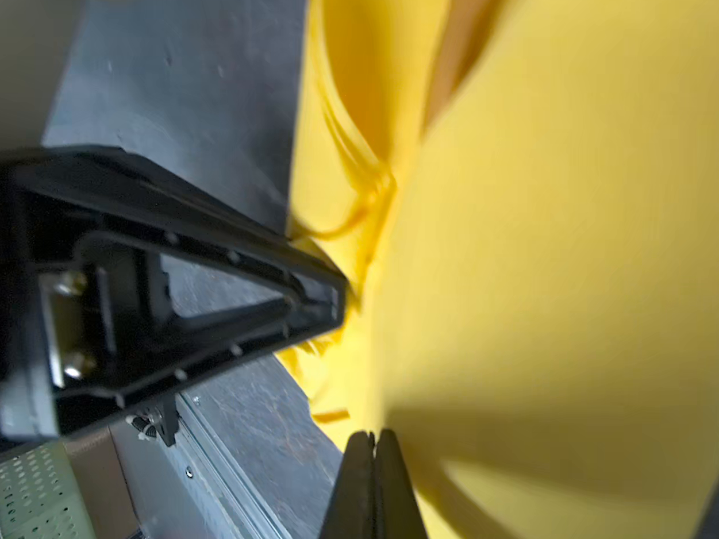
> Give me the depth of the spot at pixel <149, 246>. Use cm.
Depth: 9.8 centimetres.
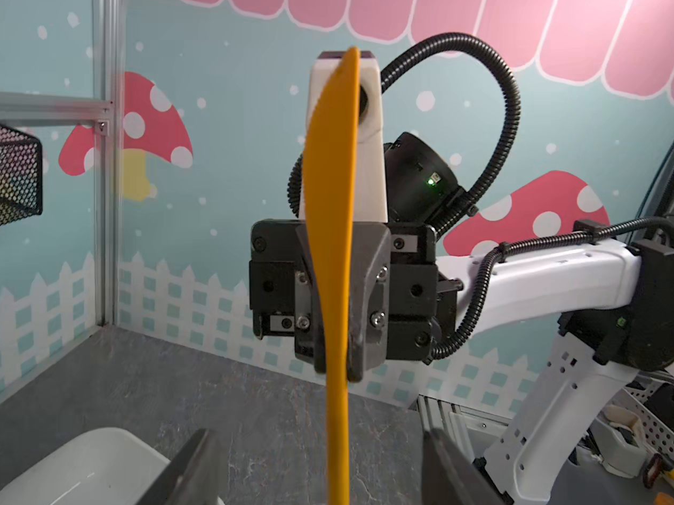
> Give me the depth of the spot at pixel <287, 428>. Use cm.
Depth: 63.7 centimetres.
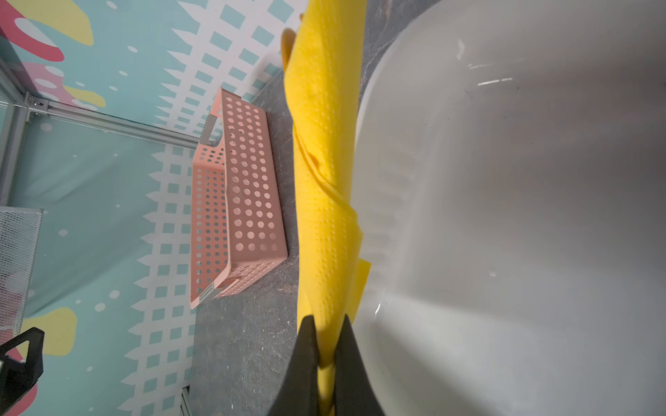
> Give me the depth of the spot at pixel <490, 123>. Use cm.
Depth: 14.8 centimetres.
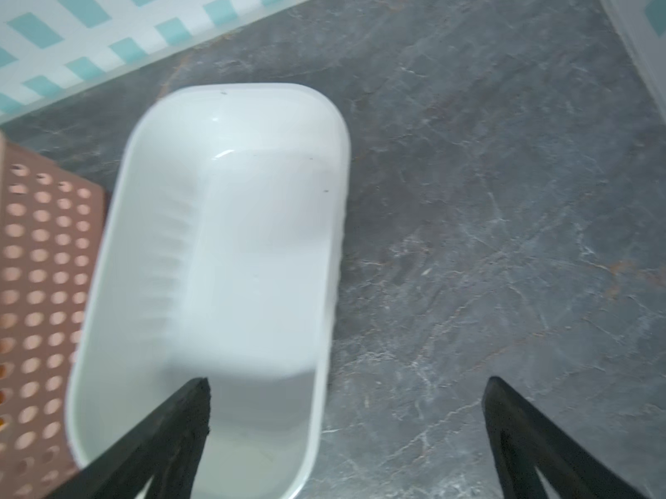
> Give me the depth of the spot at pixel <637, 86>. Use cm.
Depth: 19.9 centimetres.
